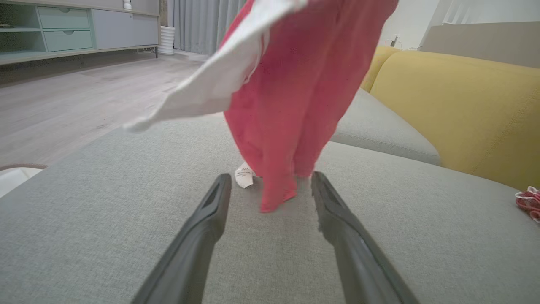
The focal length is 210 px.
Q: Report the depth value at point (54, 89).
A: 1.31 m
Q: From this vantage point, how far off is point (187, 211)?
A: 0.24 m
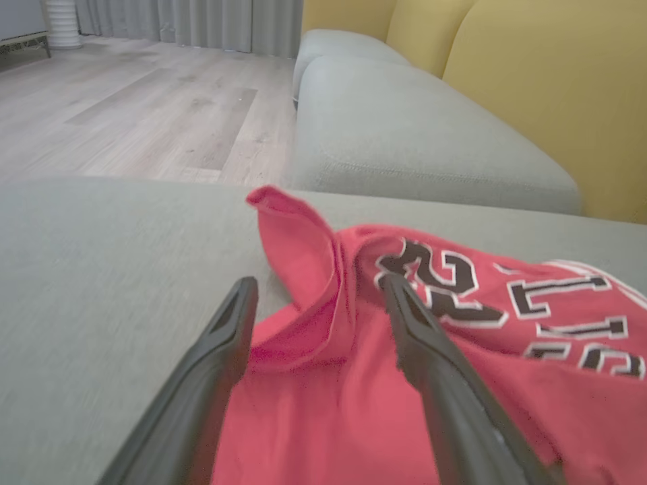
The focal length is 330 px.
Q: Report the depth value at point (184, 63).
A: 2.55 m
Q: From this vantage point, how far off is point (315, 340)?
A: 0.19 m
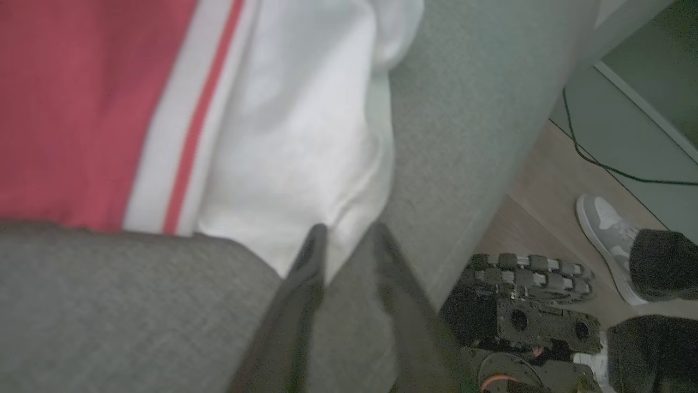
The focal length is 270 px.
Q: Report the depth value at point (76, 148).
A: 0.09 m
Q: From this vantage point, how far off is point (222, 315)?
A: 0.10 m
